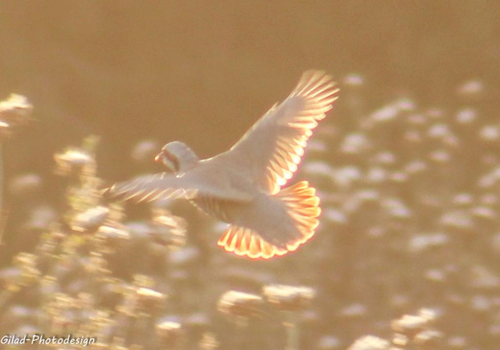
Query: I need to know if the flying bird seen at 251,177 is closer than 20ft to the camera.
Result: Yes.
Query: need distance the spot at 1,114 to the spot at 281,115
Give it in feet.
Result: Approximately 2ft.
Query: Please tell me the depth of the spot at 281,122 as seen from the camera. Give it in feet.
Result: Approximately 9ft.
